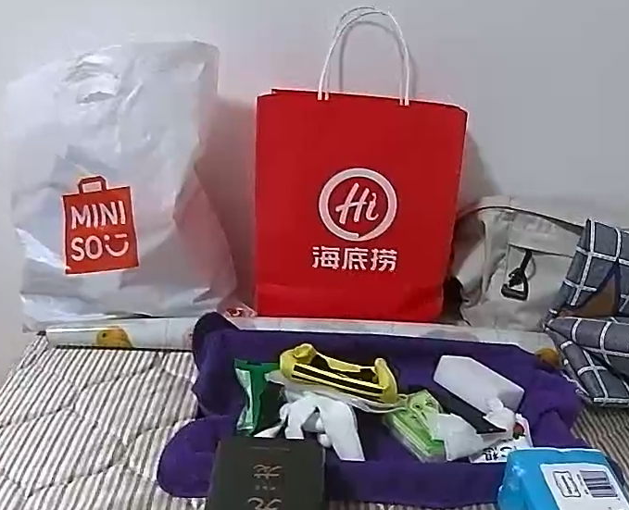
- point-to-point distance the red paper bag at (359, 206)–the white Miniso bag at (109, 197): 26.9 cm
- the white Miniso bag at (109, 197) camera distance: 57.4 cm
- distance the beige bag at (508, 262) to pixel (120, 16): 57.5 cm
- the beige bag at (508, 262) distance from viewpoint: 67.5 cm
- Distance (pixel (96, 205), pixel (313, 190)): 23.4 cm
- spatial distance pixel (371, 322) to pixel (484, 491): 25.2 cm
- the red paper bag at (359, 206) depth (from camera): 63.6 cm
